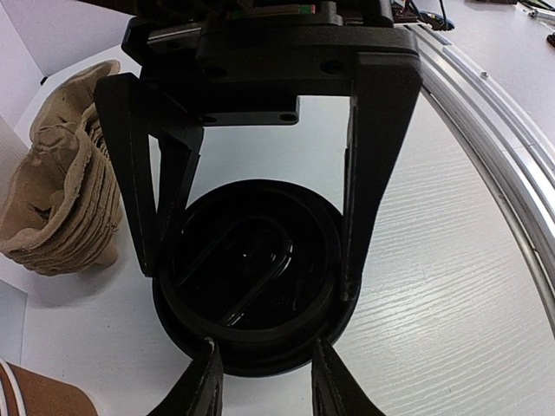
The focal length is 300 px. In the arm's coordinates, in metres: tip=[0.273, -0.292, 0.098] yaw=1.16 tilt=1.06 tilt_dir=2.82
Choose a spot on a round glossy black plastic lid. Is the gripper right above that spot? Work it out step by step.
Round glossy black plastic lid: at (247, 281)
Going straight down, the gripper lands at: (268, 355)
Gap right in the image ≈ -0.007 m
Gap up in the image ≈ 0.026 m
Image right, in the arm's axes = (cos(yaw), sin(yaw)) = (cos(1.16), sin(1.16)) = (0.399, 0.917)
Image up, in the arm's axes = (-sin(yaw), cos(yaw)) = (-0.917, 0.399)
Move = gap right × image right + gap up × image up = -0.007 × (0.399, 0.917) + 0.026 × (-0.917, 0.399) = (-0.027, 0.004) m
Target = tip + move = (0.273, -0.292) + (-0.027, 0.004) = (0.246, -0.288) m
Length of the move = √((-0.027)² + 0.004²) = 0.027 m
Lined up (within 0.02 m)? 0.027 ≥ 0.02, so no
